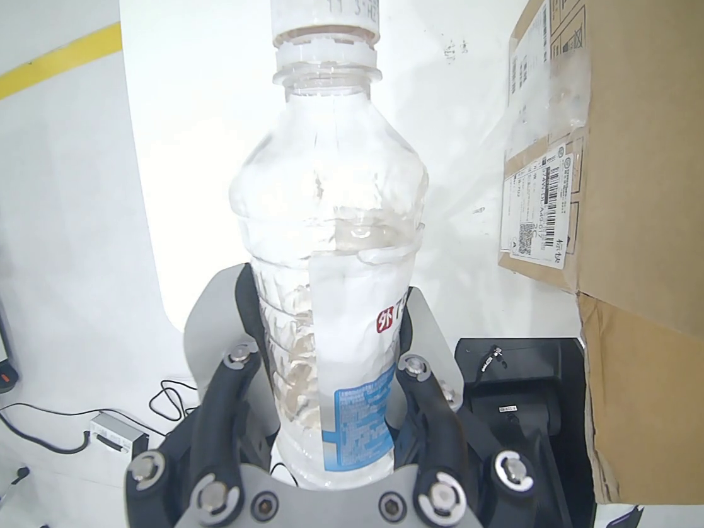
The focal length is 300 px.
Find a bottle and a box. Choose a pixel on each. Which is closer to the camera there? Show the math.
Bottle: at (327, 200), depth ≈ 7.9 cm
Box: at (624, 186), depth ≈ 13.8 cm
Depths: 7.9 < 13.8
Closer: bottle
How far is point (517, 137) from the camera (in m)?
0.275
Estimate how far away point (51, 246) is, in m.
1.208
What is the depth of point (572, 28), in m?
0.167
